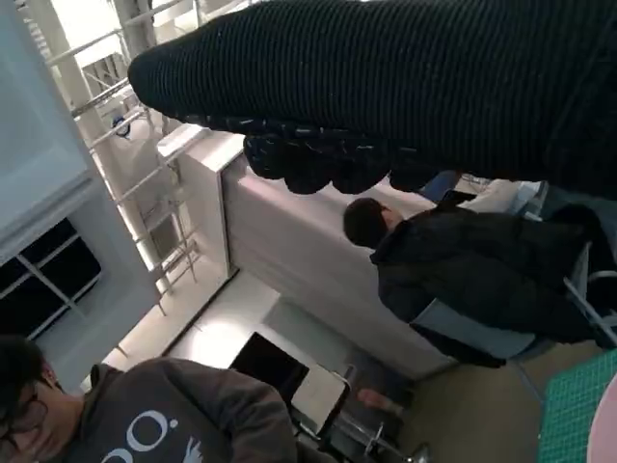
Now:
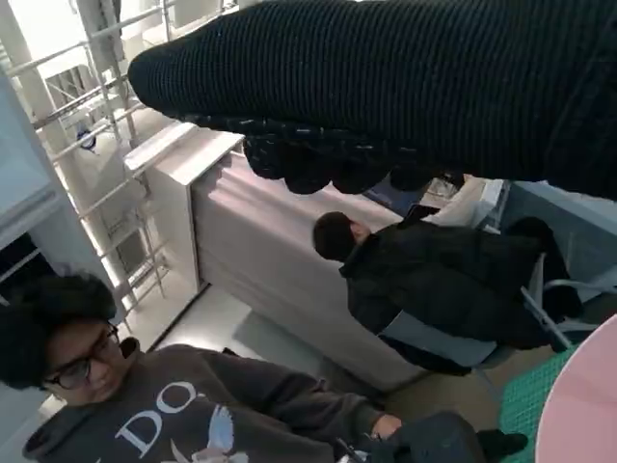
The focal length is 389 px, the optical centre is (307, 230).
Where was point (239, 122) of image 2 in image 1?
on the gripper
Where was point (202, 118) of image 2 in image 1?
on the gripper
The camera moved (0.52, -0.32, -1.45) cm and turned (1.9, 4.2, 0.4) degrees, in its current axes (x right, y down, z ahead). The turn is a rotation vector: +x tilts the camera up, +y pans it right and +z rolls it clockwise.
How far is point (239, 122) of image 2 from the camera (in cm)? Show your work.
In image 1: it moves with the camera, so can't triangulate
Depth by eye ~ 8.4 cm
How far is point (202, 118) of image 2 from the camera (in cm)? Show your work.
In image 1: it moves with the camera, so can't triangulate
Depth by eye ~ 8.6 cm
